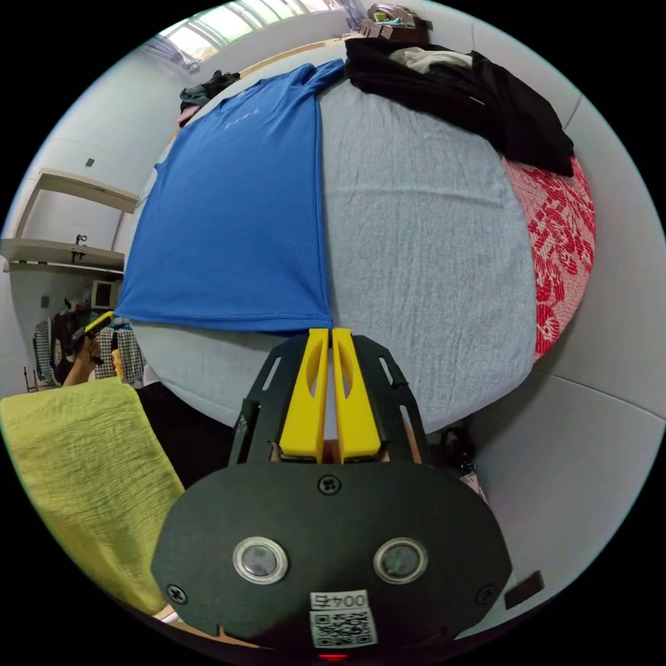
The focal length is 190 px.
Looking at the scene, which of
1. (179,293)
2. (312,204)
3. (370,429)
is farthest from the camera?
(179,293)

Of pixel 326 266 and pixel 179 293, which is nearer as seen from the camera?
pixel 326 266

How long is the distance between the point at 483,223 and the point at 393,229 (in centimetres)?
10.1

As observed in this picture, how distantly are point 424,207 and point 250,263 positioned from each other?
0.210m

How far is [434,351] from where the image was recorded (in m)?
0.164

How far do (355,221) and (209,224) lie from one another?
23.6 cm

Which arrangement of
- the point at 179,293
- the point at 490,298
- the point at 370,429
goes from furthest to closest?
the point at 179,293
the point at 490,298
the point at 370,429

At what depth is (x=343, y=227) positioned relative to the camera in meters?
0.183

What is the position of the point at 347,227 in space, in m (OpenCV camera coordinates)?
(0.015, -0.116, 0.182)

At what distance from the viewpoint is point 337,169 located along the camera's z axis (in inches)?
7.14

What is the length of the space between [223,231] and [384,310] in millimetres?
251

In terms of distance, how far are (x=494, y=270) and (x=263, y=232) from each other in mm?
261

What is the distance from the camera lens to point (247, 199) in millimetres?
215

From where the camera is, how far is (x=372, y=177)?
17.1cm

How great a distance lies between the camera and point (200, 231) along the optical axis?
0.799 feet

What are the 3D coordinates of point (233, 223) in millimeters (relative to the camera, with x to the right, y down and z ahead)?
(-140, -162, 222)

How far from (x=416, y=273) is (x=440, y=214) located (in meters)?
0.073

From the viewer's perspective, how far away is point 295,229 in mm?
195

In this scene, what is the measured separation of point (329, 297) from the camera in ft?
0.618

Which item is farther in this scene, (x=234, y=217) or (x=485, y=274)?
(x=234, y=217)

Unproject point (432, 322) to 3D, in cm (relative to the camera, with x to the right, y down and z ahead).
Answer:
(9.2, -1.5, 16.4)

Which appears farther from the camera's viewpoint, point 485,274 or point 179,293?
point 179,293

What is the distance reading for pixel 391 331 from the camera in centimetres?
17.5
